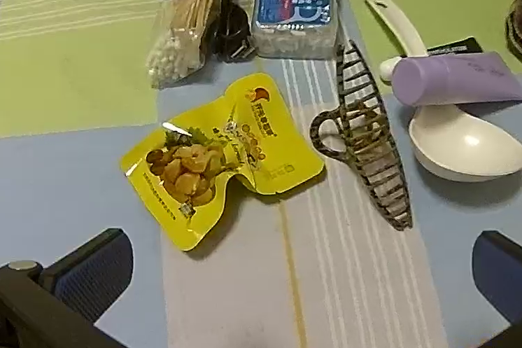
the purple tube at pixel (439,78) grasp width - 1.2 inches
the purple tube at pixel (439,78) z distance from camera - 11.4 inches
